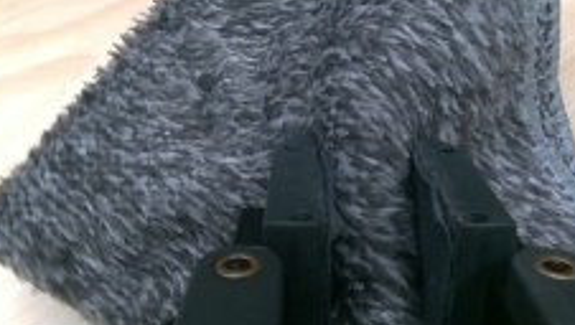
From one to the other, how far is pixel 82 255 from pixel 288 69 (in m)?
0.06

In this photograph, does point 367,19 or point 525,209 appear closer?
point 525,209

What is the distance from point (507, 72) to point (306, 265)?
75 mm

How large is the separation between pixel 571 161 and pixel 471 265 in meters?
0.06

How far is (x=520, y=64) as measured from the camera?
0.418 ft

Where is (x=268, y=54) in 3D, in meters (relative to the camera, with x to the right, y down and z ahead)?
(-0.005, -0.027, 0.138)

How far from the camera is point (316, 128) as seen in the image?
12.1cm

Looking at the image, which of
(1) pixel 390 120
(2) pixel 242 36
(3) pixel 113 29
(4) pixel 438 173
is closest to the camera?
(4) pixel 438 173

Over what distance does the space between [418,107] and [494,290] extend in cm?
5.1

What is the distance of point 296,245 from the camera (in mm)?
78

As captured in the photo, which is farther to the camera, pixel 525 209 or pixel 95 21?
pixel 95 21

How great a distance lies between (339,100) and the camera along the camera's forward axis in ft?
0.39

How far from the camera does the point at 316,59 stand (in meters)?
0.13

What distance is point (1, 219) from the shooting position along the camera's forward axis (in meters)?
0.12

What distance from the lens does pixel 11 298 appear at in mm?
132

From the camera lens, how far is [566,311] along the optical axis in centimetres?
6.2

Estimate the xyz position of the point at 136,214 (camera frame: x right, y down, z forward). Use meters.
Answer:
(-0.031, 0.011, 0.115)

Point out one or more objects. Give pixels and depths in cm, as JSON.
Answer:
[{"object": "cloth", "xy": [326, 41], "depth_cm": 13.3}]
